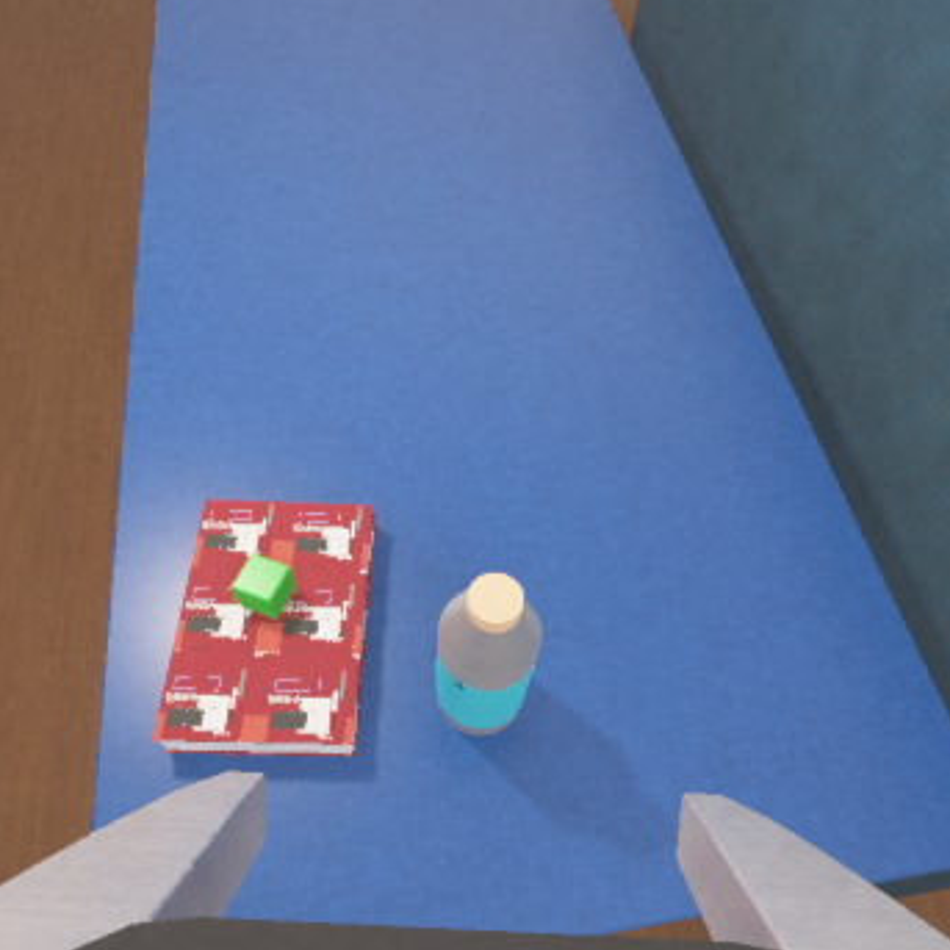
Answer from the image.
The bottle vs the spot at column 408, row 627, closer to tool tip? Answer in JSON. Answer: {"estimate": "bottle"}
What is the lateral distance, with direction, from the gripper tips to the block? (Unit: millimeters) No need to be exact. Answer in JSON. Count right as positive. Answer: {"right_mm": -146}
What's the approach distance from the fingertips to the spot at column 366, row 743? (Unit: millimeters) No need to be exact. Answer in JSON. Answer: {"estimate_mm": 357}
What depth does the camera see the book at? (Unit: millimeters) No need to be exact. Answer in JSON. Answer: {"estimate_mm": 510}
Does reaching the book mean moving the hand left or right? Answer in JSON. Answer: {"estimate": "left"}
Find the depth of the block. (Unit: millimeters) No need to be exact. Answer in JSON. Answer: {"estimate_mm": 505}
